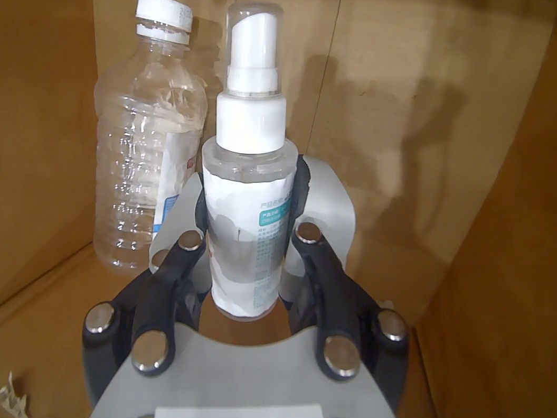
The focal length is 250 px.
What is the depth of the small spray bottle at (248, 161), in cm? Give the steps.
Actual size ≈ 3.7 cm
Edge pixels: (203, 161), (296, 161)
Apparent size = 296 - 203 = 93 px
Distance from the camera = focal length × actual size / apparent size = 250 × 3.7 / 93 = 9.9 cm
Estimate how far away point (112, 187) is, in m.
0.170
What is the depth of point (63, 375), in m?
0.132
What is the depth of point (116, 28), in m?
0.174
